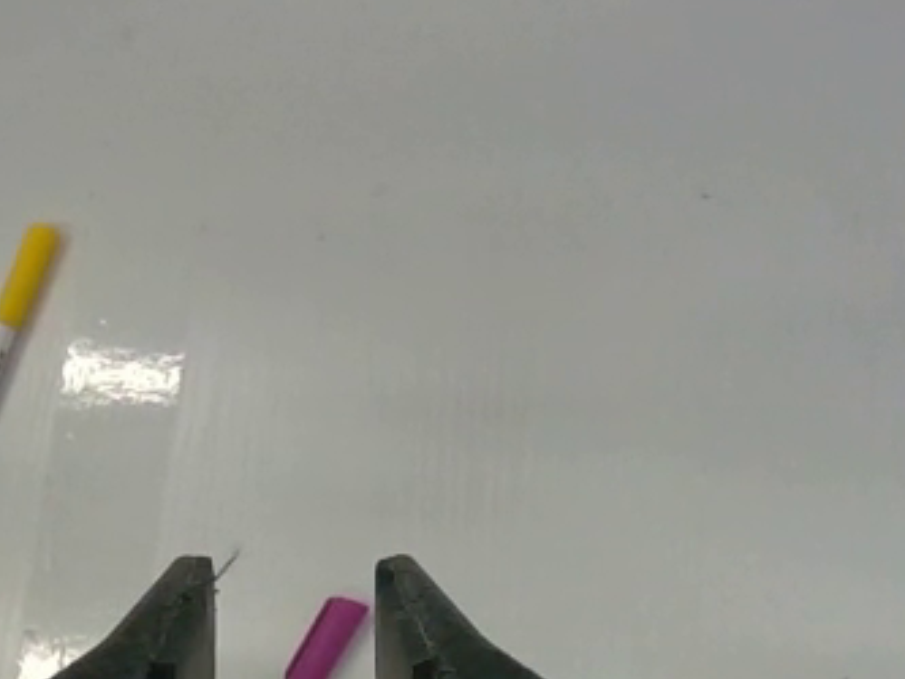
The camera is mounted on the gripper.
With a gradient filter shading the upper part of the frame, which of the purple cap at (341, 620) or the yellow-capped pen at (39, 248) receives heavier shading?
the yellow-capped pen
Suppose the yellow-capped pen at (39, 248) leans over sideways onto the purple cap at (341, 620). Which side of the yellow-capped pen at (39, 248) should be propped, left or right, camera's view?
right
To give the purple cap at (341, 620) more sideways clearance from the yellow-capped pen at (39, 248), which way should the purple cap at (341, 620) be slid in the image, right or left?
right
